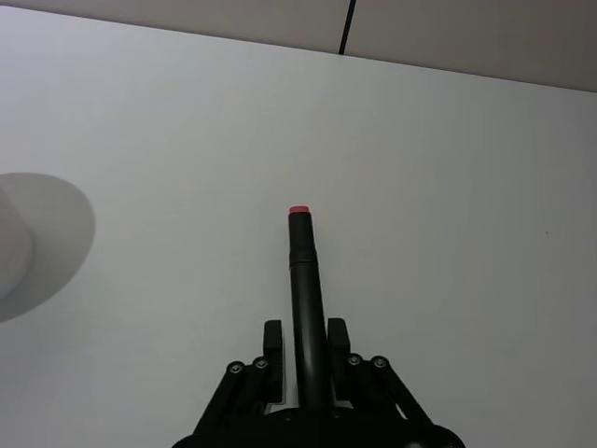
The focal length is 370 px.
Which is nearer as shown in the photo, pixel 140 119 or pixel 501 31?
pixel 140 119

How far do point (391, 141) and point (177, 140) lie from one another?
15.5 centimetres

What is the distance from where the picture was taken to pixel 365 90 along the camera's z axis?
0.303 metres

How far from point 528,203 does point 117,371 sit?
0.911ft

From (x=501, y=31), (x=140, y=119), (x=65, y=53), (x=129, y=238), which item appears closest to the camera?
(x=129, y=238)

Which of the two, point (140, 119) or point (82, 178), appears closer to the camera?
point (82, 178)

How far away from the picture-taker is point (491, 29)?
0.315 meters

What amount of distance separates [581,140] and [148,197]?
1.116 feet

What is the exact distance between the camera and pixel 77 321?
18.3 cm

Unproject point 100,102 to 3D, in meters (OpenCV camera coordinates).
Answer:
(-0.140, -0.088, 0.261)

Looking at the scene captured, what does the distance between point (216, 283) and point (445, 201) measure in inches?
6.35

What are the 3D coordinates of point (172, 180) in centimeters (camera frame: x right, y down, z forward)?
(-7.9, -2.8, 23.4)

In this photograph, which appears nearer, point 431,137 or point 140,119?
point 140,119

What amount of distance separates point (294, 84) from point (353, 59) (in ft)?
0.217

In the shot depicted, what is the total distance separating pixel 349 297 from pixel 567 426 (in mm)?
125

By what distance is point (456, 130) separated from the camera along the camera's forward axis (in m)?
0.291

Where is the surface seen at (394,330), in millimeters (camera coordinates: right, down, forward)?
(53, 58, 199)

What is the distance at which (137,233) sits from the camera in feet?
0.693

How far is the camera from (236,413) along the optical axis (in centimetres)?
13.1

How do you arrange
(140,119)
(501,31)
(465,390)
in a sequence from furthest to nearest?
(501,31) → (140,119) → (465,390)

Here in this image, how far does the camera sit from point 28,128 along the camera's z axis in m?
0.242

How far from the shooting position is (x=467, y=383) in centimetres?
18.9

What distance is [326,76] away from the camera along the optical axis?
307 mm
